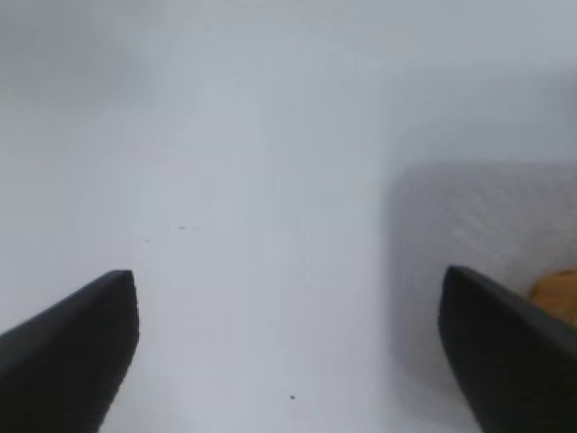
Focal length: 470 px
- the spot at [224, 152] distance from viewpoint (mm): 292
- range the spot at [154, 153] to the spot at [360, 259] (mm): 147
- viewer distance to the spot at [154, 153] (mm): 291
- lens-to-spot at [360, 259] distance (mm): 305
